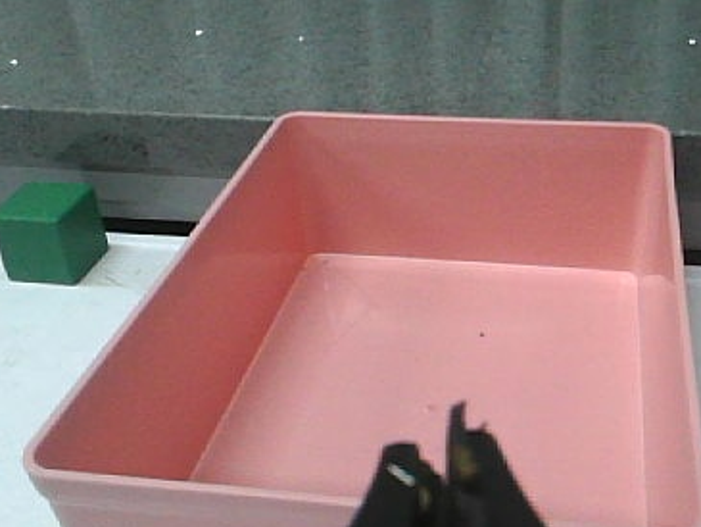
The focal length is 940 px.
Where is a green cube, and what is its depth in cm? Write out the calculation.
Pixel: (48, 227)
Opposite edges: (48, 183), (48, 281)
Size in the image = 281 - 183 = 98 px
Real size: about 6.5 cm
Depth = focal length * real size / size in the image = 940 * 6.5 / 98 = 62.3 cm
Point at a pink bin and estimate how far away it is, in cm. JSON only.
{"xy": [388, 270], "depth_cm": 61.4}
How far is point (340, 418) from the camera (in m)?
0.493
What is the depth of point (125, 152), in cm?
63.8
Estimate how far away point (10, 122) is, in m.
0.640
